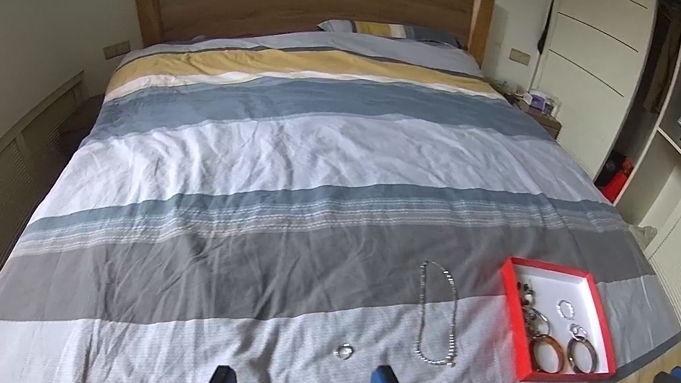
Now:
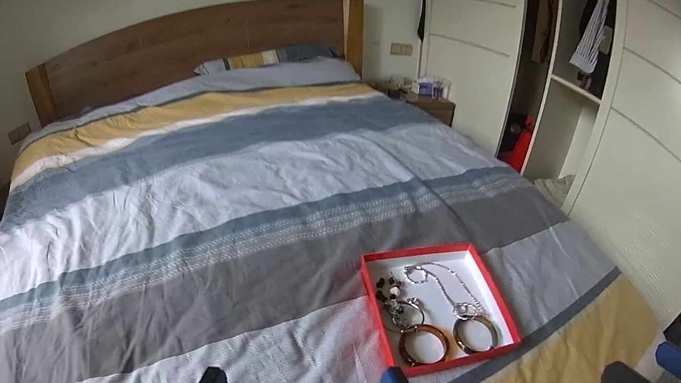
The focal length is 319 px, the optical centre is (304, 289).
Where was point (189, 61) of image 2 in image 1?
[312, 15]
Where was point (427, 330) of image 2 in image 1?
[549, 341]
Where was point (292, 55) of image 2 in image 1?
[419, 35]
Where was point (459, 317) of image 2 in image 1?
[574, 337]
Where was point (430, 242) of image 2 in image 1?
[556, 260]
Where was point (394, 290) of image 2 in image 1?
[529, 297]
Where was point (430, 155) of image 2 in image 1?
[552, 174]
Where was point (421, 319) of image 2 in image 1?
[547, 331]
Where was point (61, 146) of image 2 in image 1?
[171, 68]
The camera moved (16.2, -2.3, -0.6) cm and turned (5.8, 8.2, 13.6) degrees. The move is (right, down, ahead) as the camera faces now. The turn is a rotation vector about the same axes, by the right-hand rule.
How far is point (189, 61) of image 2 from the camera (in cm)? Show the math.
Same point in image 1: (312, 15)
Lens distortion: too large to triangulate
Depth by eye ≈ 123.0 cm
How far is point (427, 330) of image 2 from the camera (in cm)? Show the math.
Same point in image 1: (549, 341)
Lens distortion: too large to triangulate
Depth by eye ≈ 44.3 cm
